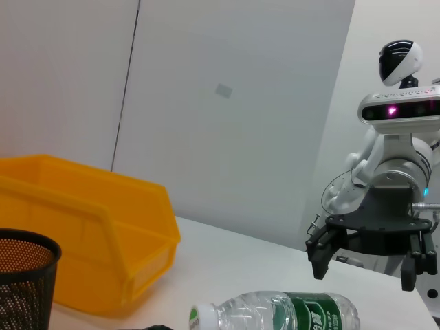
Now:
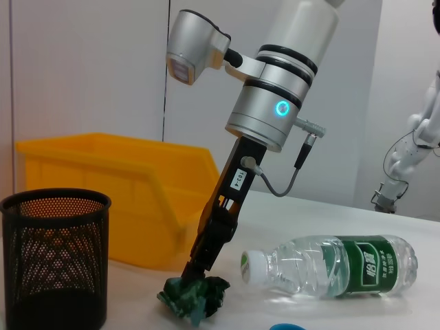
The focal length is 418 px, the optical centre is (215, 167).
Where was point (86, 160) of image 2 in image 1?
[34, 193]
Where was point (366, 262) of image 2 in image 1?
[313, 323]
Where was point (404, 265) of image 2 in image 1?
[348, 325]
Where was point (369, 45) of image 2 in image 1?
[325, 95]
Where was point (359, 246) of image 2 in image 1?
[307, 305]
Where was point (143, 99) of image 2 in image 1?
[97, 120]
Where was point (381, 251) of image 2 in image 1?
[328, 312]
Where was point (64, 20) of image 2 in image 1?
[25, 35]
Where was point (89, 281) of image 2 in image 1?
out of view
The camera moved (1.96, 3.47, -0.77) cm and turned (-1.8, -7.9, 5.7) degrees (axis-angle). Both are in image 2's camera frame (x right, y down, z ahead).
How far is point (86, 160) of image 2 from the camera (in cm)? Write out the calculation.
In image 1: (34, 193)
Lens distortion: small
With the camera's turn undone = (34, 193) rotated by (1.8, 7.9, -5.7) degrees = (102, 193)
Parallax in y = 193 - 160 = 33 px
Pixels from centre = 193 - 167 = 26 px
Depth = (focal length * move down - pixels from centre * move ahead) / parallax = (418 * 3.47 - 26 * (-0.77)) / 33 = (1450.46 - (-20.02)) / 33 = 1470.48 / 33 = 44.6 cm
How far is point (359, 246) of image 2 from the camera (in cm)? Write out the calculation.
In image 1: (307, 305)
Lens distortion: small
With the camera's turn undone = (307, 305) rotated by (1.8, 7.9, -5.7) degrees = (382, 283)
Parallax in y = 283 - 246 = 37 px
Pixels from centre = 283 - 167 = 116 px
Depth = (focal length * move down - pixels from centre * move ahead) / parallax = (418 * 3.47 - 116 * (-0.77)) / 37 = (1450.46 - (-89.32)) / 37 = 1539.78 / 37 = 41.6 cm
